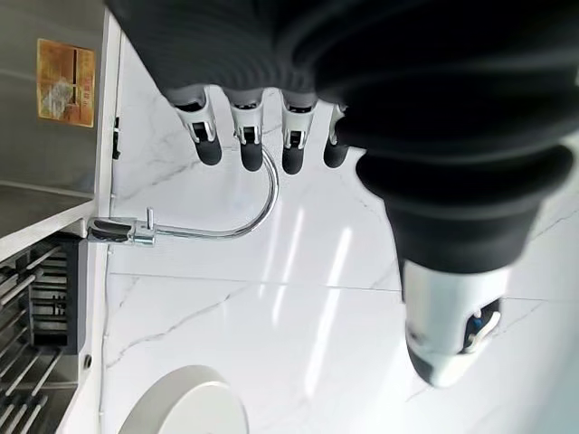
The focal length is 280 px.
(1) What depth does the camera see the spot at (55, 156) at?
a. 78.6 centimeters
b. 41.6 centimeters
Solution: b
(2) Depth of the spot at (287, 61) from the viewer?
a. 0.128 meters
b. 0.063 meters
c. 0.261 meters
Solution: b
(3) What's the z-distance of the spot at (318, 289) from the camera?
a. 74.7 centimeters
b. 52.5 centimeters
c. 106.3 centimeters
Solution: a
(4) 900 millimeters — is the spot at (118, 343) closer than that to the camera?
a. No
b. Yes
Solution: b
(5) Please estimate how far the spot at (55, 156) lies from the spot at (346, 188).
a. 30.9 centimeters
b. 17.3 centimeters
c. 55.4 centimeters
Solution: c
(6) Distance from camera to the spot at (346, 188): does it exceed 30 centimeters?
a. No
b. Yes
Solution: b
